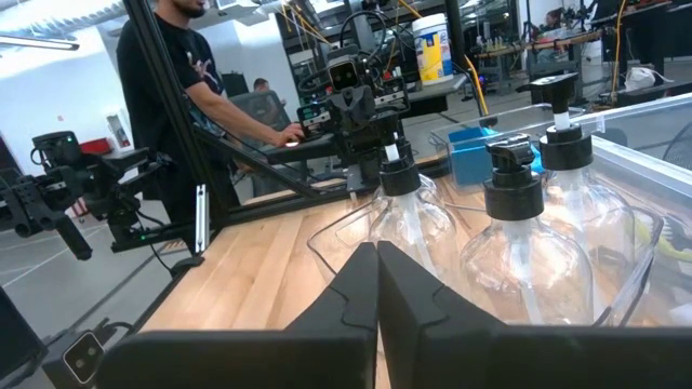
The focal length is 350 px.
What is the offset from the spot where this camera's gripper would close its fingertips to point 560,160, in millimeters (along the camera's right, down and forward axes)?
(135, -43, 123)

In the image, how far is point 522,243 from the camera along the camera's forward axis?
194mm

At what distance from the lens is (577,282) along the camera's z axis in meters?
0.190

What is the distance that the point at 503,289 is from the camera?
200 millimetres

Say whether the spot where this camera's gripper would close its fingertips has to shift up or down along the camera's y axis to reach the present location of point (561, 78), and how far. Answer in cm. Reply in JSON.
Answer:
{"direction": "up", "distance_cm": 9.5}

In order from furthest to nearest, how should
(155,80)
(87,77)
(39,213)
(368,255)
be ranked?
(87,77), (155,80), (39,213), (368,255)

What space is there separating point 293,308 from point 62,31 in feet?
19.461

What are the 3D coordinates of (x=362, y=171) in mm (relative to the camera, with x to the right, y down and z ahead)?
(43, -56, 771)

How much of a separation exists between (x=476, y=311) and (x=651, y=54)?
5218mm

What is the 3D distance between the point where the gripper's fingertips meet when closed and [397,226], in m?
0.168

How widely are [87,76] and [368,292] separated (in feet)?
20.584

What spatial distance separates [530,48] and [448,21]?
4.806 m

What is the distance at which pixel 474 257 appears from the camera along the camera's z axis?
21.6cm

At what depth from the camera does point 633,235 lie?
225 millimetres

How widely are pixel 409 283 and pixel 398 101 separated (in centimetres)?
54.1

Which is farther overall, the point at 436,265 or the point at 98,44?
the point at 98,44

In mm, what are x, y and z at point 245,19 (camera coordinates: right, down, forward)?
(-1589, -2900, 5701)

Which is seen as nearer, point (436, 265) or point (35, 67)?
point (436, 265)

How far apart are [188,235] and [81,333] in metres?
0.422

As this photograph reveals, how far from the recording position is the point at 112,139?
5.211 metres

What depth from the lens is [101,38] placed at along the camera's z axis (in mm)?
5020

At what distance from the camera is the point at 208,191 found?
2.518 feet

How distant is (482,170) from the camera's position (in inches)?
25.46

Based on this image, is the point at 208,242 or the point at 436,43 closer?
the point at 208,242

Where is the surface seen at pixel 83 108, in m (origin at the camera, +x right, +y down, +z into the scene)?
(-3.653, -1.246, 4.887)

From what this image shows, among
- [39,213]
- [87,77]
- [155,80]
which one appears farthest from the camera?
[87,77]

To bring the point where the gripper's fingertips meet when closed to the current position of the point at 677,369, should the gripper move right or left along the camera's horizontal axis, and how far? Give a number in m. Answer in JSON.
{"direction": "right", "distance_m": 0.023}
